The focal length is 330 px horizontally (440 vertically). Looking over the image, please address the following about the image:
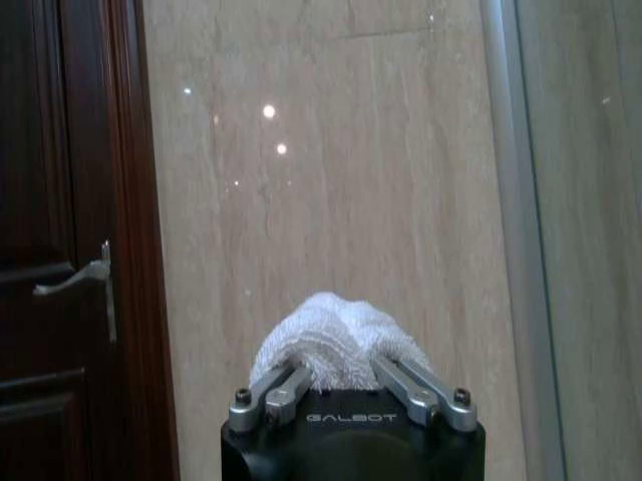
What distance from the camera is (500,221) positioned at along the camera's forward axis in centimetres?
48.5

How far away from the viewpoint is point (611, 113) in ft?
1.65

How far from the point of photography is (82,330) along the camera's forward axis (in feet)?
1.81

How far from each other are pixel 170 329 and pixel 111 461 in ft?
0.81

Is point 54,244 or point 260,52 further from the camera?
point 54,244

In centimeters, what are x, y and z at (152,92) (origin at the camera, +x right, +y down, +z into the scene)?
(-25.3, -16.7, 47.3)

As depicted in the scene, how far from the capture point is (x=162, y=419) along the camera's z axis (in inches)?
17.30

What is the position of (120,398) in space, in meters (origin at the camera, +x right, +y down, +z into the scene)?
(-0.348, 0.195, 0.548)

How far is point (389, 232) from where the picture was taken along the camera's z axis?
0.48 meters

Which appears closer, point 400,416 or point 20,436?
point 400,416

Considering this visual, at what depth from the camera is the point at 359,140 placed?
1.581 ft

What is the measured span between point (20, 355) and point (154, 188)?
1.156 feet

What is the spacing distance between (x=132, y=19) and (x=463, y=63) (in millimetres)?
484

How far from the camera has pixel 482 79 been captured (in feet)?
1.62

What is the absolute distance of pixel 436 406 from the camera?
12.7cm

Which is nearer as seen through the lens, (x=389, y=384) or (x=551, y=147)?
(x=389, y=384)

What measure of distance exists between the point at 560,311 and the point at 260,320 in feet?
1.41
